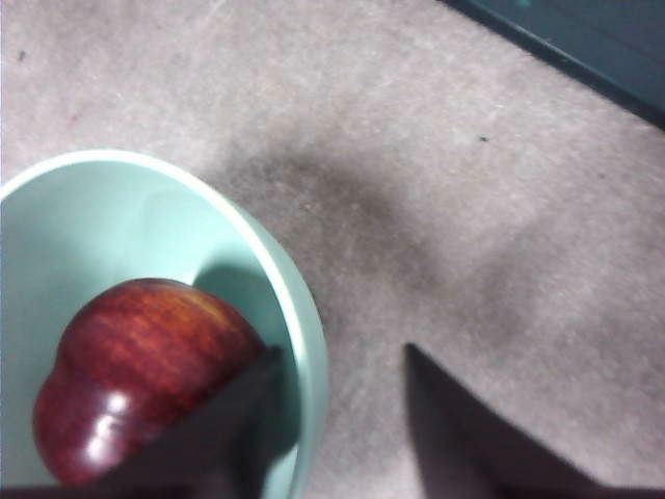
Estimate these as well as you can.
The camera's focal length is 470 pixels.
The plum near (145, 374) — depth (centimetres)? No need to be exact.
roughly 11 cm

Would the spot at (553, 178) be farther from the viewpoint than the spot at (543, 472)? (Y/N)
Y

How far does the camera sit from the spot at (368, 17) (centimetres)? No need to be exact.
roughly 16 cm

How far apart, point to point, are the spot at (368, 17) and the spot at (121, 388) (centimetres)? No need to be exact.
roughly 13 cm

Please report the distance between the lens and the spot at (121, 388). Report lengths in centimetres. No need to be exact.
roughly 11 cm

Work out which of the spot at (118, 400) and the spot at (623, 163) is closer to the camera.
the spot at (118, 400)

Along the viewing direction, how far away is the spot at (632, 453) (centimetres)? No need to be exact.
roughly 13 cm

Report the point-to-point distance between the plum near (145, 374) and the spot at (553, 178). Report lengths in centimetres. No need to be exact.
roughly 12 cm

